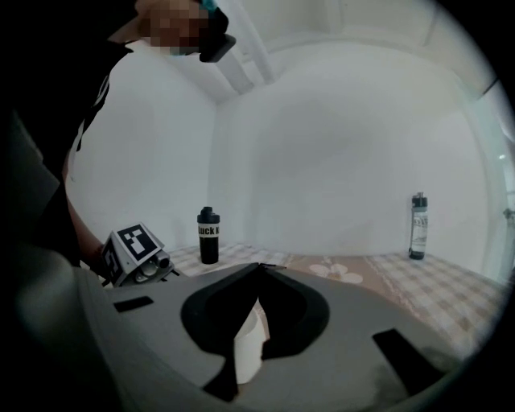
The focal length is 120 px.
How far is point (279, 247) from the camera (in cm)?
57.1
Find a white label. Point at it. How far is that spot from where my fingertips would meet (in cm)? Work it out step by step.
Where the fingertips would meet: at (250, 261), depth ≈ 10.7 cm
White label: at (206, 231), depth ≈ 41.0 cm
Ahead = object depth - fingertip depth = 41.0 - 10.7 = 30.3 cm
Right of the fingertips ≈ -17.9 cm
Down from the fingertips ≈ 4.5 cm
Total distance = sqrt(ahead^2 + right^2 + down^2) = sqrt(30.3^2 + (-17.9)^2 + 4.5^2) = 35.5 cm
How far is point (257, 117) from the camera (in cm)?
67.9
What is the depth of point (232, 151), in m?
0.734
